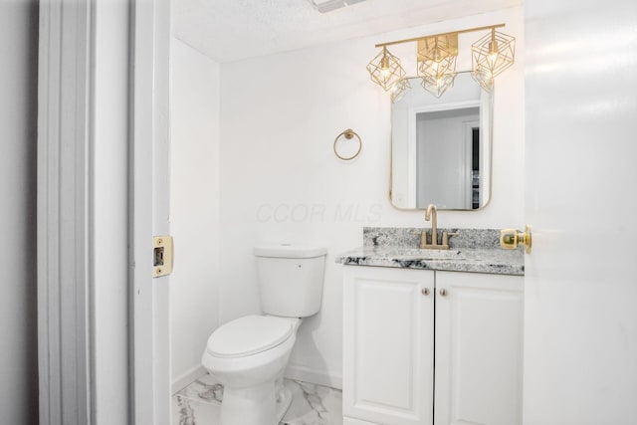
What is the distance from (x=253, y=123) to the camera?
234 cm

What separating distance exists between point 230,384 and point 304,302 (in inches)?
25.2

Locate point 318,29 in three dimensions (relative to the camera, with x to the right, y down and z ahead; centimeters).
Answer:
(0, -107, 197)

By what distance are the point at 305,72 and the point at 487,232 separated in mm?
1471

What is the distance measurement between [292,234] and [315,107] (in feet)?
2.72

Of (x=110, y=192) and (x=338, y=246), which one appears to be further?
(x=338, y=246)

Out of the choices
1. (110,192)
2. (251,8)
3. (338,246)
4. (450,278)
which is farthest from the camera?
(338,246)

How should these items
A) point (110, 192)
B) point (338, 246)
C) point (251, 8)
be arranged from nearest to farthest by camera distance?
1. point (110, 192)
2. point (251, 8)
3. point (338, 246)

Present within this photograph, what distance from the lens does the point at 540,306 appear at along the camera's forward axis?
68cm

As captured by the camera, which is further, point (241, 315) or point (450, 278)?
point (241, 315)

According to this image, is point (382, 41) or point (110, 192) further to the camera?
point (382, 41)

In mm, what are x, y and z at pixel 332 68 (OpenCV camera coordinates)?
(91, -907, 2129)

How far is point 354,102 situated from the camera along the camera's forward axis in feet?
6.80

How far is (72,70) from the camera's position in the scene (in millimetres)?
463

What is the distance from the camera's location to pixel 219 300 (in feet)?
8.02

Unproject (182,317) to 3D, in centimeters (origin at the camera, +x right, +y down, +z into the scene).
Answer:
(-85, 65, 212)

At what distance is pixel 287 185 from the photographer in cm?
224

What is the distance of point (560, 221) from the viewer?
1.71ft

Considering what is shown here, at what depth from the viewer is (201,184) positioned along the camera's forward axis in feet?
7.47

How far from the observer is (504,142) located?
1.80 meters

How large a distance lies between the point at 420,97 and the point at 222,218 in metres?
1.53

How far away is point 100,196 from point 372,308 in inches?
50.0

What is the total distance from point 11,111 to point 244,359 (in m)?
1.25
